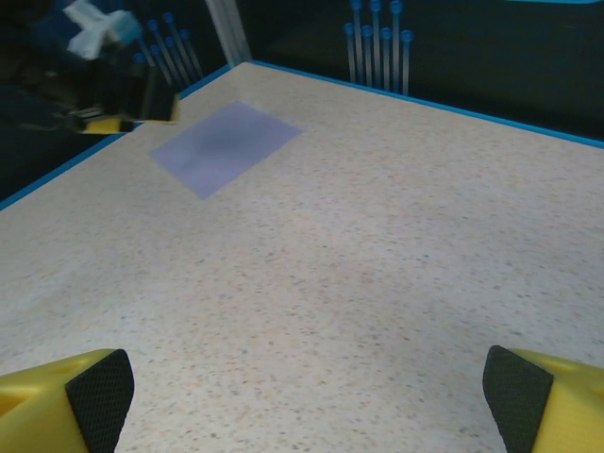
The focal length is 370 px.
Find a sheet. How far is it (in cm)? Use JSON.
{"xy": [225, 143], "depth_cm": 61.1}
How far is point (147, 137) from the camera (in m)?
0.68
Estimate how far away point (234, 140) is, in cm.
61.2
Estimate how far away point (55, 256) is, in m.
0.50
